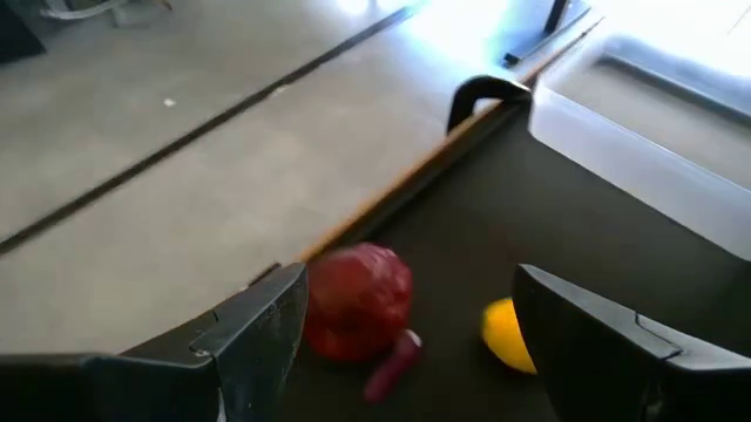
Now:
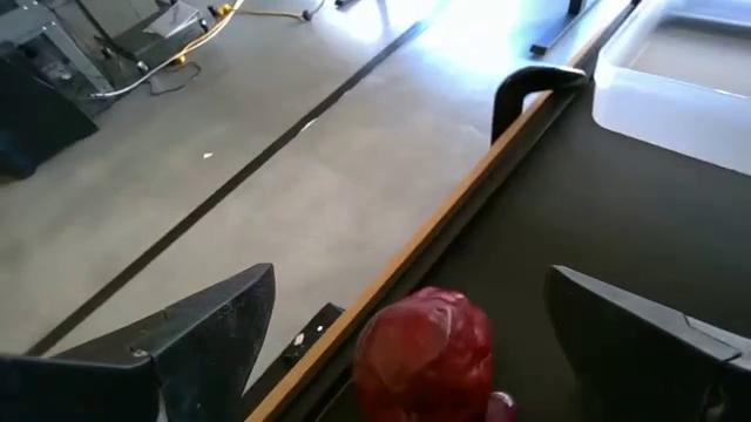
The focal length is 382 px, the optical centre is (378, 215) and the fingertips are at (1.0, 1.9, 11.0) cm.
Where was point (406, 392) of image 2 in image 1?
[337, 315]
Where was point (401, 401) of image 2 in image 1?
[332, 323]
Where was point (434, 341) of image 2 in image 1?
[365, 281]
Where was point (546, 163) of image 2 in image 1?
[483, 162]
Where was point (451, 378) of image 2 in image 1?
[373, 310]
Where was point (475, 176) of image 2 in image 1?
[422, 163]
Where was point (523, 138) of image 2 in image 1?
[470, 137]
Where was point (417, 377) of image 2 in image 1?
[347, 306]
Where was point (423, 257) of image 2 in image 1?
[368, 221]
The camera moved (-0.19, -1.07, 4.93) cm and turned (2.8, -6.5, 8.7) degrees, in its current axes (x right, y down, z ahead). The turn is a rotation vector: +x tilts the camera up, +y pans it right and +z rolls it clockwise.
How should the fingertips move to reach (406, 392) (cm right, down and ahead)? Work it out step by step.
In image 1: (337, 315)
Lens distortion: small
Corrected for the turn = (337, 315) rotated by (-2.8, 6.5, -8.7) degrees = (397, 337)
Parallax in y = 337 − 392 = -55 px
Pixels from centre = 337 − 215 = 122 px
Depth = (focal length × move down − pixels from centre × move ahead) ÷ parallax = (382 × (-1.07) − 122 × 4.93) ÷ (-55) = (-408.74 − 601.46) ÷ (-55) = -1010.2 ÷ (-55) = 18.4 cm
Right of the camera = (x − centre x) × depth ÷ focal length = (406 − 378) × 18.4 ÷ 382 = 1.3 cm
Down from the camera = (y − centre y) × depth ÷ focal length = (392 − 215) × 18.4 ÷ 382 = 8.5 cm
From the fingertips = (right, down, depth) − fingertips = (1.3, 8.5, 18.4) − (1.0, 1.9, 11.0) = (0.3, 6.6, 7.4) cm
Between the fingers? no
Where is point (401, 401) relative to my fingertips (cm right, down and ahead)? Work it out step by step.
In image 1: (332, 323)
Lens distortion: small
Corrected for the turn = (332, 323) rotated by (-2.8, 6.5, -8.7) degrees = (393, 345)
Parallax in y = 345 − 401 = -56 px
Pixels from centre = 345 − 215 = 130 px
Depth = (focal length × move down − pixels from centre × move ahead) ÷ parallax = (382 × (-1.07) − 130 × 4.93) ÷ (-56) = (-408.74 − 640.9) ÷ (-56) = -1049.64 ÷ (-56) = 18.7 cm
Right of the camera = (x − centre x) × depth ÷ focal length = (401 − 378) × 18.7 ÷ 382 = 1.1 cm
Down from the camera = (y − centre y) × depth ÷ focal length = (401 − 215) × 18.7 ÷ 382 = 9.1 cm
From the fingertips = (right, down, depth) − fingertips = (1.1, 9.1, 18.7) − (1.0, 1.9, 11.0) = (0.1, 7.2, 7.7) cm
Between the fingers? no
